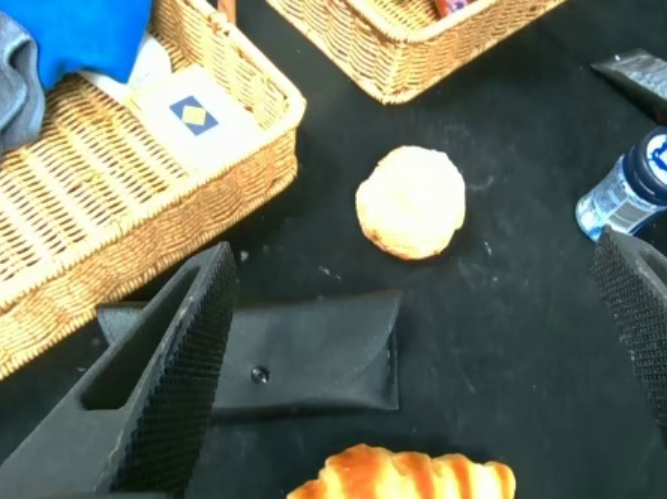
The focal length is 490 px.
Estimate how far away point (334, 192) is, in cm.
36.3
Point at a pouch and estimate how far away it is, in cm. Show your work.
Pixel: (311, 348)
Edge pixels: (303, 303), (310, 413)
Span in the image = √((310 - 303)² + (413 - 303)²) = 110 px
Actual span ≈ 6.3 cm
Distance = focal length × actual span / span in the image = 490 × 6.3 / 110 = 28.1 cm
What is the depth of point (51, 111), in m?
0.337
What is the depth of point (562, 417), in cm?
31.6
